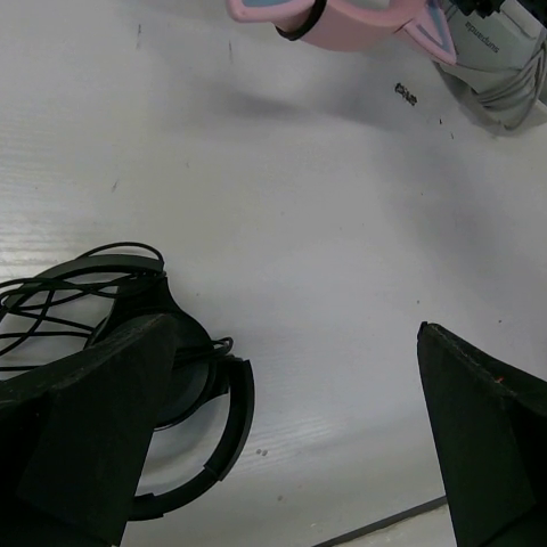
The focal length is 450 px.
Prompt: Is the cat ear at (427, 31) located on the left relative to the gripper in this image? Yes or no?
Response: No.

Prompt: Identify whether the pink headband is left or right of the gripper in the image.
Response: Right.

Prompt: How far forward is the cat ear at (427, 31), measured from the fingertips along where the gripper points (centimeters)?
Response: Approx. 19.4 cm.

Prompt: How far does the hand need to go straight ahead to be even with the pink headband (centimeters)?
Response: Approx. 16.2 cm.

